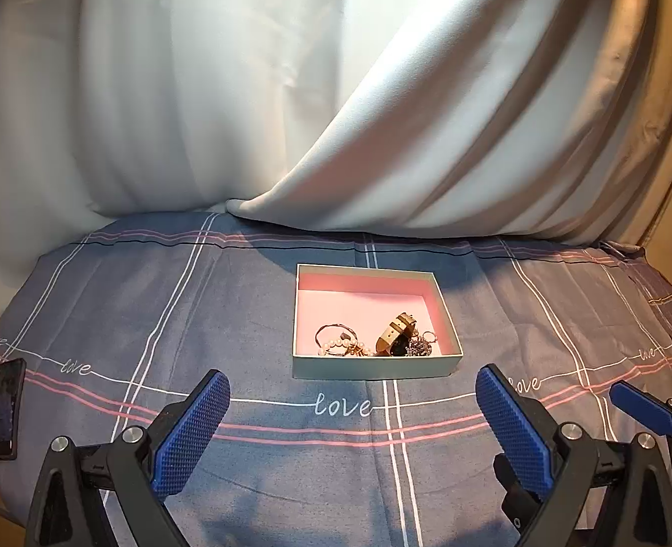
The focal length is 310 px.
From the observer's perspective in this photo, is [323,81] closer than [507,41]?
No

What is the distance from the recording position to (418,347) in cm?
38.7

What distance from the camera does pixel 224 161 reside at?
1.552ft

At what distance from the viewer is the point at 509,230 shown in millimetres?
557

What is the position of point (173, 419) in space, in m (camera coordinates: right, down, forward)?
(-0.051, 0.044, 0.078)

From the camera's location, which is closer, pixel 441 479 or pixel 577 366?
pixel 441 479

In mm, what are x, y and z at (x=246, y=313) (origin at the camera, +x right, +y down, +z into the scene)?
(-122, 54, 406)

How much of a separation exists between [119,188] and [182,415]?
1.921ft

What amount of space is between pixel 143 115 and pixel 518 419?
20.53 inches

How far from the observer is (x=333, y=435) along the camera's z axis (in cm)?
28.8

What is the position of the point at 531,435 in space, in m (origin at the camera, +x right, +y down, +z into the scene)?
(0.053, 0.044, 0.063)

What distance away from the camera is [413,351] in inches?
14.99

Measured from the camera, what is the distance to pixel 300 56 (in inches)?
14.31

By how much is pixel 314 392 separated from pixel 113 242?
500mm

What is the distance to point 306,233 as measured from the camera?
0.556 metres

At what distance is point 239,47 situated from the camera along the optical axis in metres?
0.310

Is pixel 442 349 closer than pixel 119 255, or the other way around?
pixel 442 349

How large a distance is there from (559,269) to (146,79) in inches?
32.75

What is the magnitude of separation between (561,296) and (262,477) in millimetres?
585

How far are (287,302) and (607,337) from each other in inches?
22.67

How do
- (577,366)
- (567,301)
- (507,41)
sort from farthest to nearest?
(567,301) > (577,366) > (507,41)

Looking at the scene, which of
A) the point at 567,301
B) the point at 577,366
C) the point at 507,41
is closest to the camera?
the point at 507,41

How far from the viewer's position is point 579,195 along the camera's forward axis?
1.609ft
